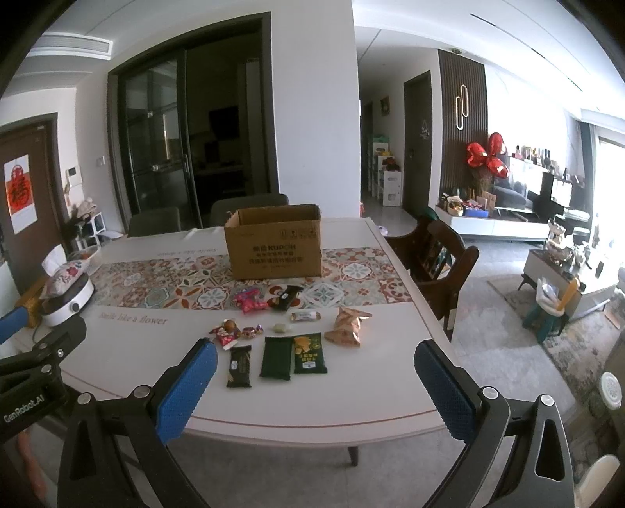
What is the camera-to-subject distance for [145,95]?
1.235m

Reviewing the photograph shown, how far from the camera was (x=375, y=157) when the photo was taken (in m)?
3.756

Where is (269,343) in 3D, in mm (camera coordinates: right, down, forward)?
(-82, 131, 405)

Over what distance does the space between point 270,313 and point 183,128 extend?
1.805 meters

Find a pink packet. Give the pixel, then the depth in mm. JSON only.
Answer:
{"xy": [249, 300], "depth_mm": 491}

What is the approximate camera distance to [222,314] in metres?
0.487

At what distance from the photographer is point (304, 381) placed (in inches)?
13.47

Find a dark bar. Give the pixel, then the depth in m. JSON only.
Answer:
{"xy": [239, 365], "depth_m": 0.359}

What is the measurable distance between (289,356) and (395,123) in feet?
13.671

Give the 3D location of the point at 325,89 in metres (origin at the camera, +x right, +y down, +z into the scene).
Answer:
(0.065, -1.215, 1.298)

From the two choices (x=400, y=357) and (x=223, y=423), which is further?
(x=400, y=357)

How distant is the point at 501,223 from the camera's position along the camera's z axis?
213.9 cm

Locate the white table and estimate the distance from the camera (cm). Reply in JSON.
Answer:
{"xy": [352, 391], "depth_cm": 32.2}

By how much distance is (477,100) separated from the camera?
69.48 inches

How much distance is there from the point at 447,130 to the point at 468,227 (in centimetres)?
109.7

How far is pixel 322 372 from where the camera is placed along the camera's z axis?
13.95 inches

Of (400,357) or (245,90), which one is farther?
(245,90)

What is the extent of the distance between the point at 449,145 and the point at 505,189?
99.0 centimetres

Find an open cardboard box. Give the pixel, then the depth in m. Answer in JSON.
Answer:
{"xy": [275, 246], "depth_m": 0.556}

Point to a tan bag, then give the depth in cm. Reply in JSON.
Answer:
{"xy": [348, 326], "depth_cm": 40.4}

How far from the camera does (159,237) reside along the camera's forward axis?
0.956 meters

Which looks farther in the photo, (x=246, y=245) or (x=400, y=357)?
(x=246, y=245)
